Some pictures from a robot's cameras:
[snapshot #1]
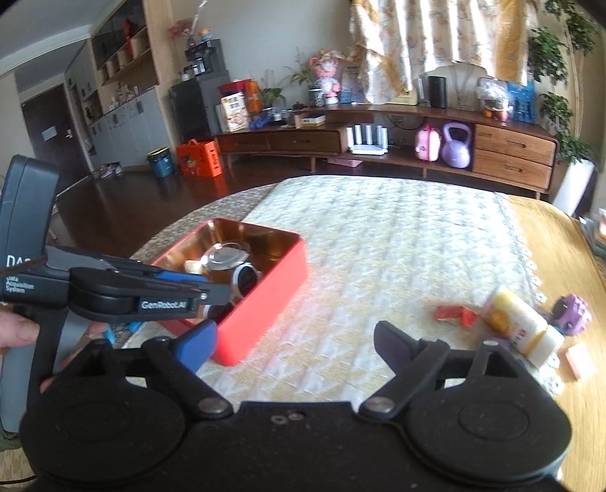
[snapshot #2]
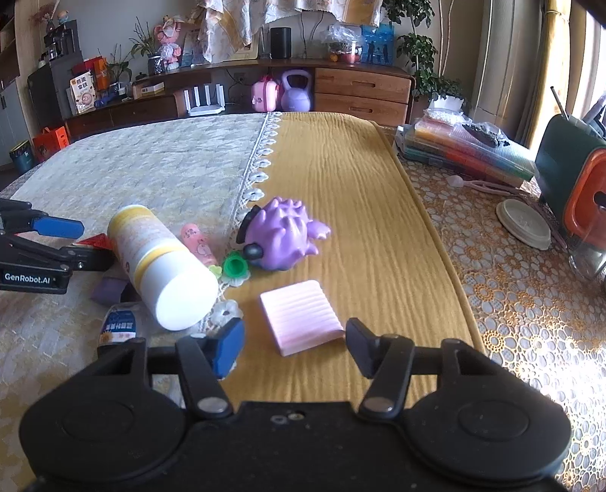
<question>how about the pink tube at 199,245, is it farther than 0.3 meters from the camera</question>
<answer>no</answer>
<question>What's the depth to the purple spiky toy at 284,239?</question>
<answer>0.18 meters</answer>
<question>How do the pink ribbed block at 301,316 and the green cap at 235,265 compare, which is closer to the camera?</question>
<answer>the pink ribbed block</answer>
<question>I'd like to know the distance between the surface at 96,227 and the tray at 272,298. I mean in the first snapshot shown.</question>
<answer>2.54 meters</answer>
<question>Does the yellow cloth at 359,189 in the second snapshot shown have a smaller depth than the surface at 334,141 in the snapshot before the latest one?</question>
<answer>yes</answer>
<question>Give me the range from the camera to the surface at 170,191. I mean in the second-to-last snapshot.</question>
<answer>2.28 meters</answer>
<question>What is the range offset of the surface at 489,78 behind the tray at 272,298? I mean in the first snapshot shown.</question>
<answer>0.81 meters</answer>
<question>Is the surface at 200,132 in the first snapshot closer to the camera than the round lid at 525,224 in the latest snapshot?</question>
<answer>no</answer>
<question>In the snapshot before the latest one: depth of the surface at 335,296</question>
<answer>0.36 meters</answer>
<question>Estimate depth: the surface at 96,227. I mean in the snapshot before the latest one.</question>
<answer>2.09 meters</answer>
